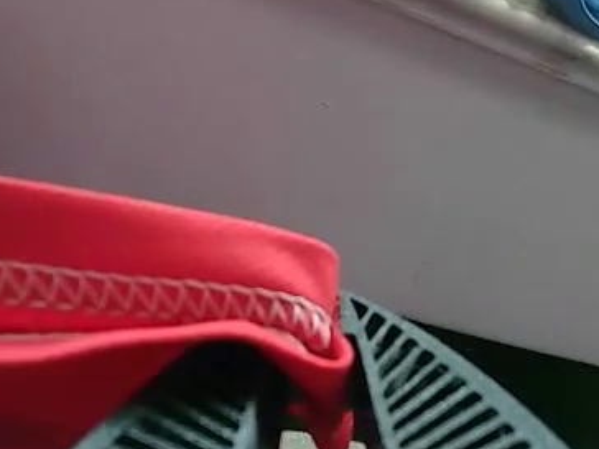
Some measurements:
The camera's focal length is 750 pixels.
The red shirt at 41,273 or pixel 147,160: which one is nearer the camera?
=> red shirt at 41,273
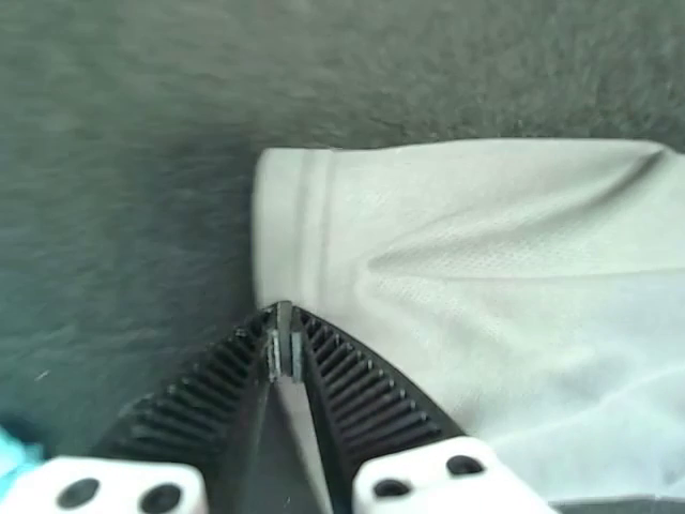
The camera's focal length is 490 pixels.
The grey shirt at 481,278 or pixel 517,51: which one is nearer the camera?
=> pixel 517,51
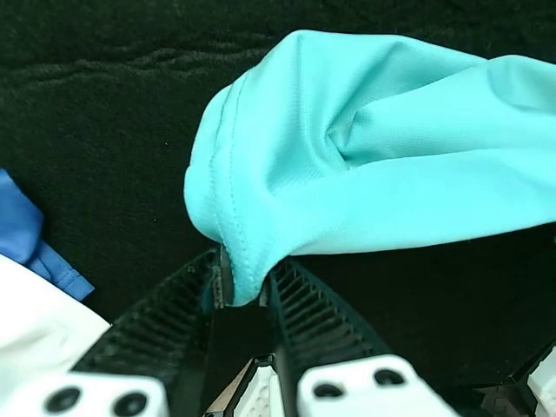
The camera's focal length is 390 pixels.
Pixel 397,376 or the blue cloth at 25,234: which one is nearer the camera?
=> pixel 397,376
